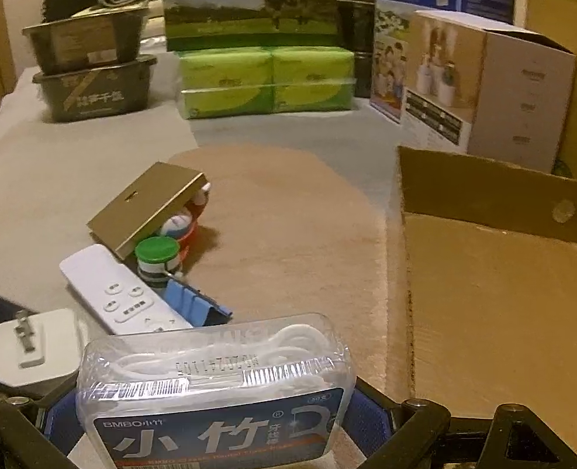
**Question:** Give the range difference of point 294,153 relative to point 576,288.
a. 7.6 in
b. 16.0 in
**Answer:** a

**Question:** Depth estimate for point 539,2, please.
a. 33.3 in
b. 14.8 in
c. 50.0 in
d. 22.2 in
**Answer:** b

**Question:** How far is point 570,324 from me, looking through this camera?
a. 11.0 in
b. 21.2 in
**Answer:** a

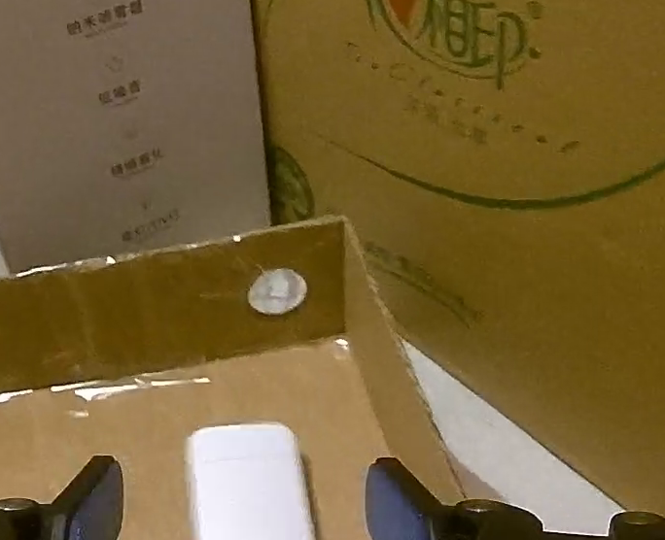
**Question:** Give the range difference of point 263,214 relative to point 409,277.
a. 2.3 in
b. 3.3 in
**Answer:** a

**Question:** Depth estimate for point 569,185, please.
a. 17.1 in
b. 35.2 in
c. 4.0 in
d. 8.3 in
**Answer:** d

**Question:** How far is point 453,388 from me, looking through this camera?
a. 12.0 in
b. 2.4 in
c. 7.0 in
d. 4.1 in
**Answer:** a

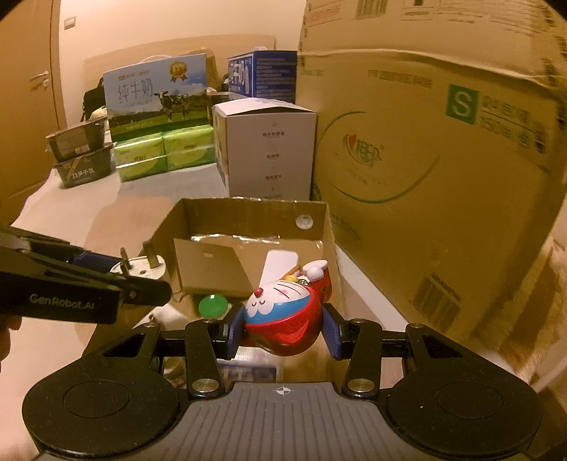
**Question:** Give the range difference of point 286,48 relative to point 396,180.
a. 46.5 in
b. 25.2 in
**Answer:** a

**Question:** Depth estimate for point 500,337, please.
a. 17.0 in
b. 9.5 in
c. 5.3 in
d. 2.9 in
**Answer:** b

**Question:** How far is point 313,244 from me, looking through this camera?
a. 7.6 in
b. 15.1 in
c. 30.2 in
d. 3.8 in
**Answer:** b

